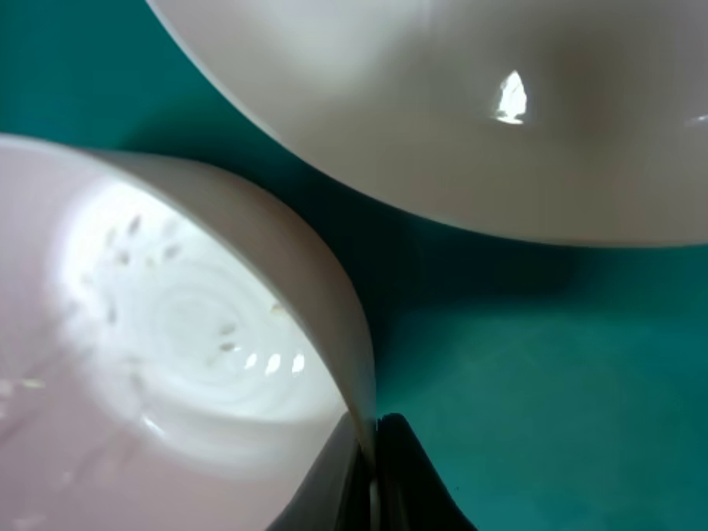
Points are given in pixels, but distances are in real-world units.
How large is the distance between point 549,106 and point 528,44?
0.012 meters

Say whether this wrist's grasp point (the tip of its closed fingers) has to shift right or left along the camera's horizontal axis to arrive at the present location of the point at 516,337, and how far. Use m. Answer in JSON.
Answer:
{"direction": "right", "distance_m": 0.035}

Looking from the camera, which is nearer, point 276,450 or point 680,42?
point 680,42

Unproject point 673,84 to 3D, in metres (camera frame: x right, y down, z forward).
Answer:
(0.056, -0.032, 0.081)

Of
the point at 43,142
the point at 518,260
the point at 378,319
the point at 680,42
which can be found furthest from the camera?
the point at 43,142

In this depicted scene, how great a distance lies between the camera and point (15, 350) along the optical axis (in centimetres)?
12.6

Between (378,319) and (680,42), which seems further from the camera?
(378,319)

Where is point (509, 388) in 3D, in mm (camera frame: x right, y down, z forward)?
(39, 31, 118)

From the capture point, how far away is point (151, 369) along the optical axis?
136 mm

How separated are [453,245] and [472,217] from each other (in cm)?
2.2

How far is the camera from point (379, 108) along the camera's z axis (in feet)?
0.326

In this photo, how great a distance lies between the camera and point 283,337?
0.121 meters

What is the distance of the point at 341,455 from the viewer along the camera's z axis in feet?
0.244

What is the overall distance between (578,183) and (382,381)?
74 millimetres

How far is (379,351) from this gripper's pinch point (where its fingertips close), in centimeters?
3.7

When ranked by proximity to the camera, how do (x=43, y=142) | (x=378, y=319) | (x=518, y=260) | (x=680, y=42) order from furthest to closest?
(x=43, y=142) > (x=378, y=319) > (x=518, y=260) > (x=680, y=42)

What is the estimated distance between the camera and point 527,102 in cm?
9.0

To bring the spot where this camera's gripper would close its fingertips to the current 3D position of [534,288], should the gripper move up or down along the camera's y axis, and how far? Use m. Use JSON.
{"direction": "up", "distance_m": 0.029}

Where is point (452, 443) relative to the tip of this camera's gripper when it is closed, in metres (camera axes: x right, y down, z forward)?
(0.024, 0.015, 0.036)

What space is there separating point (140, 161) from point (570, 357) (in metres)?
0.116

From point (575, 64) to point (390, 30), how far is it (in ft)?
0.119

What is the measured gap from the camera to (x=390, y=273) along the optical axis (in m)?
0.120

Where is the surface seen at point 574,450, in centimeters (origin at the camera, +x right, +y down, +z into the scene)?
(5.5, 4.6, 11.6)

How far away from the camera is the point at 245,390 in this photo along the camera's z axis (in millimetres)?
132

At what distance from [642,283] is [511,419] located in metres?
0.047

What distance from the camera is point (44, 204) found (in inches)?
4.46

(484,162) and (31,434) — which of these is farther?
(31,434)
